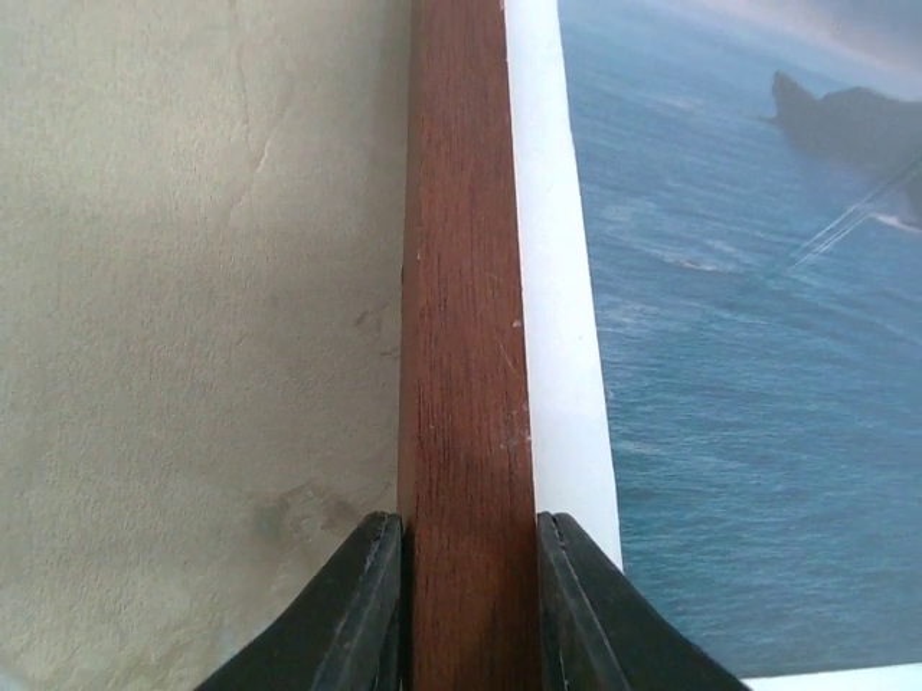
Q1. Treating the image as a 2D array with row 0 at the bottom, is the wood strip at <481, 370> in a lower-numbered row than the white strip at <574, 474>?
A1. No.

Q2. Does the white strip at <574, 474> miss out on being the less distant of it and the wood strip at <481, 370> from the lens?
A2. Yes.

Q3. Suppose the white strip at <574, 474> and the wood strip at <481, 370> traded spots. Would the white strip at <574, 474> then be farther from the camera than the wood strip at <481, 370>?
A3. No.

